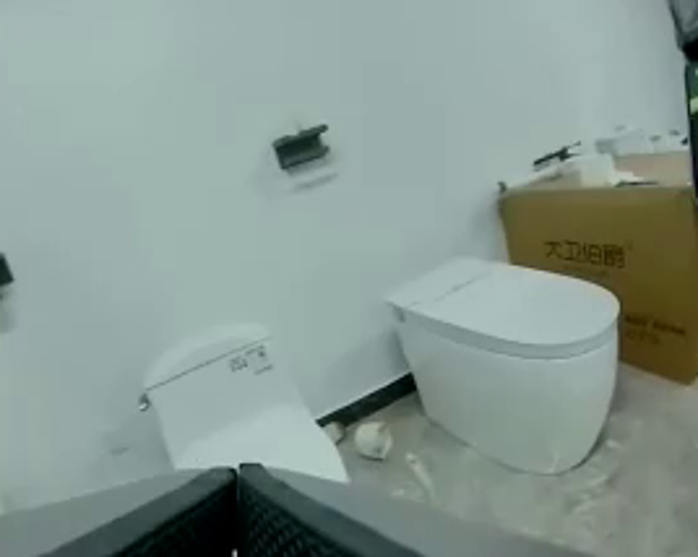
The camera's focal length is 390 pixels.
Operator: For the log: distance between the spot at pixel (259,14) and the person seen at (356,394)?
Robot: not in view
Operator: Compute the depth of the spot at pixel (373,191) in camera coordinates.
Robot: 56.5 inches
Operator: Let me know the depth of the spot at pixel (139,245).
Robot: 43.3 inches
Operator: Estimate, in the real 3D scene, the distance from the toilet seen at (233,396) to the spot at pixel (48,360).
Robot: 26.0 inches
